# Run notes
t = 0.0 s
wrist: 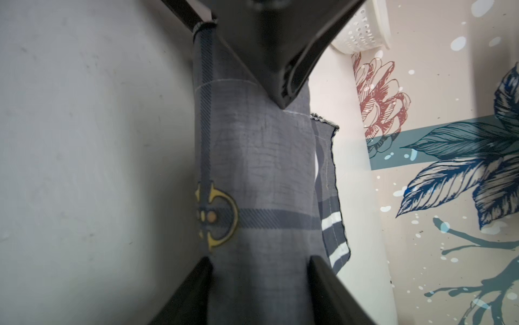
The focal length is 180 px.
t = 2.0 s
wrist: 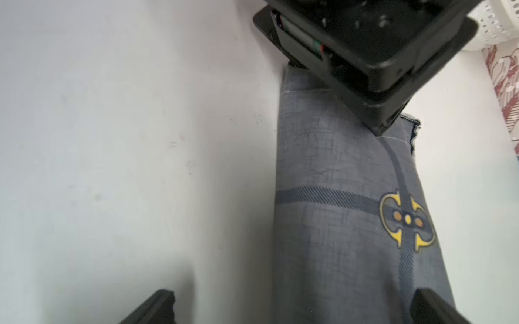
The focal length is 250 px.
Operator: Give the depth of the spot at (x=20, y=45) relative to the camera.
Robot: Its depth is about 117 millimeters.
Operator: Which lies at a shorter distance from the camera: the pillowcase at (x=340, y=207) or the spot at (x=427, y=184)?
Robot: The pillowcase at (x=340, y=207) is the nearer one.
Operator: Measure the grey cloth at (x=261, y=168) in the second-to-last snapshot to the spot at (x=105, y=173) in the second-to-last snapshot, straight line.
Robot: Best guess: 69 millimeters.
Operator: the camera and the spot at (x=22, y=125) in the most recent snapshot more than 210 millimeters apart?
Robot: no
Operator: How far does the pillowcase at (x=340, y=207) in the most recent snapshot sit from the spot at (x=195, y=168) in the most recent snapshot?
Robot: Approximately 79 millimeters.
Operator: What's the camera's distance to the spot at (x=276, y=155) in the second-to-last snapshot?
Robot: It's 81 millimeters away.
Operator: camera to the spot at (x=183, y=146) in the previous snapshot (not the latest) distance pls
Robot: Its depth is about 109 millimeters.
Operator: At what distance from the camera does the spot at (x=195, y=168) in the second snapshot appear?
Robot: Around 141 millimeters.
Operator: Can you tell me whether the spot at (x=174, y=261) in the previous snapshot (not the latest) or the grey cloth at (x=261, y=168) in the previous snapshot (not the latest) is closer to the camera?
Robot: Should be the grey cloth at (x=261, y=168) in the previous snapshot (not the latest).
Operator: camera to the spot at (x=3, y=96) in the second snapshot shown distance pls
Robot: About 112 millimeters.
